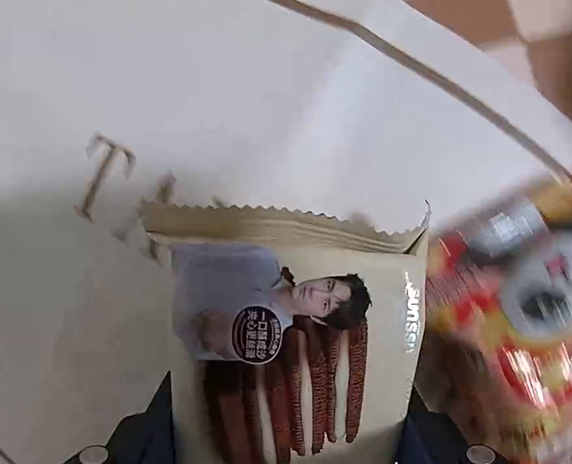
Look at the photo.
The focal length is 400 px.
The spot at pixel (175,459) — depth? approx. 8.4 cm
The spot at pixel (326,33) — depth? approx. 12.0 cm
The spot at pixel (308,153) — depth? approx. 11.9 cm
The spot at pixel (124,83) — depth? approx. 12.2 cm
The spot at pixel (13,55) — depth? approx. 12.4 cm
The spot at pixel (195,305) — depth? approx. 8.1 cm
